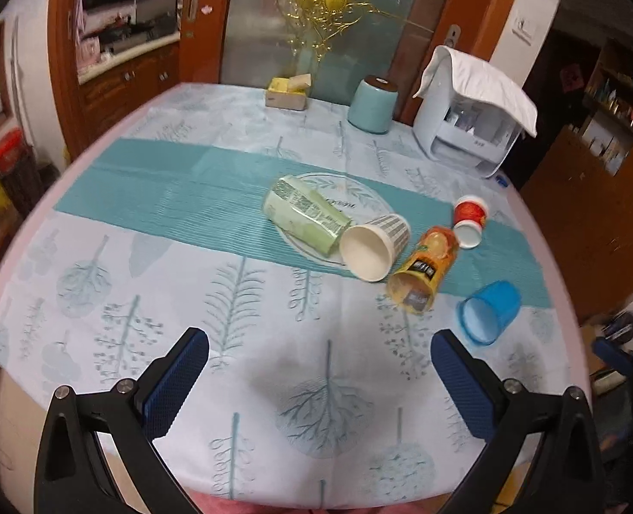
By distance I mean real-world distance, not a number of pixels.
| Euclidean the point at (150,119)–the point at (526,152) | 128.0 inches. |
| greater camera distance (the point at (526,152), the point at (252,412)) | The point at (526,152). |
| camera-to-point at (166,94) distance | 22.8 inches. |
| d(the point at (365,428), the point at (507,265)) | 16.7 inches. |
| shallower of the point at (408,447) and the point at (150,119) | The point at (408,447). |
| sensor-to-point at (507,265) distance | 17.1 inches. |
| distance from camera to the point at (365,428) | 9.1 inches. |
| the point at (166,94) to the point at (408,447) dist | 37.2 inches. |
